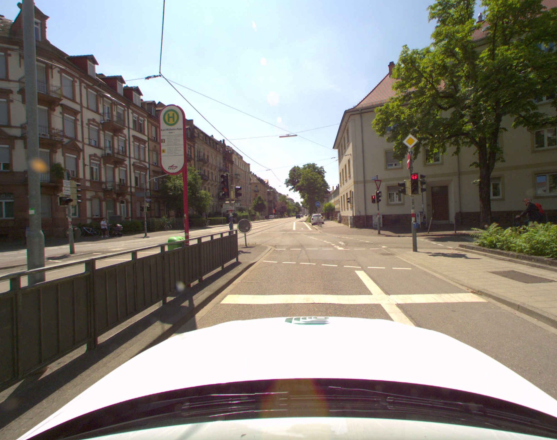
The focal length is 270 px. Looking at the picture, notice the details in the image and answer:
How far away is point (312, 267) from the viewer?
7668 mm

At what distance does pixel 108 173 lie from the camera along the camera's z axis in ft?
104

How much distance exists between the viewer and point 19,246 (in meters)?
20.6

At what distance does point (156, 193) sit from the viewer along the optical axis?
40.7 m

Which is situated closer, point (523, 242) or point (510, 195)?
point (523, 242)

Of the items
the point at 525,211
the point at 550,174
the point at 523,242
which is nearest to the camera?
the point at 523,242

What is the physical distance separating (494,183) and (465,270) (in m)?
16.7

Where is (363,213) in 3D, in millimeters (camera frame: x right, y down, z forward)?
(7576, -559, 23252)

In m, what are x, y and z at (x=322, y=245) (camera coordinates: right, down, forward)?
(2.19, 1.23, 13.07)

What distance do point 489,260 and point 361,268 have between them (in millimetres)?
3788

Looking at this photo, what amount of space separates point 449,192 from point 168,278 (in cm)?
2203

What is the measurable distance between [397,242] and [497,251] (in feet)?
17.0

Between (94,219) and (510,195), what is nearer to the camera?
(510,195)

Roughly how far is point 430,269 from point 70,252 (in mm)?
15817

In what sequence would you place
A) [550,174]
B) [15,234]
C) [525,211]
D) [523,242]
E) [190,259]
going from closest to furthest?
[190,259] < [523,242] < [525,211] < [550,174] < [15,234]

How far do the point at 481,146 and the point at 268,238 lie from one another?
46.7 ft

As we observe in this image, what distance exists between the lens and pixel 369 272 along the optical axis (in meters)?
6.96

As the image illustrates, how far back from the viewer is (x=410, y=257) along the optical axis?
8.88m

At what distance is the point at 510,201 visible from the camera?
17.3 metres

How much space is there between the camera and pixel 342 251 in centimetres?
1093

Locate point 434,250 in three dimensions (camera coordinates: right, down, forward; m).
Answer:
(6.06, 1.17, 9.95)

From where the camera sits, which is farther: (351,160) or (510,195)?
(351,160)

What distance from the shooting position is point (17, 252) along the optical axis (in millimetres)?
15858
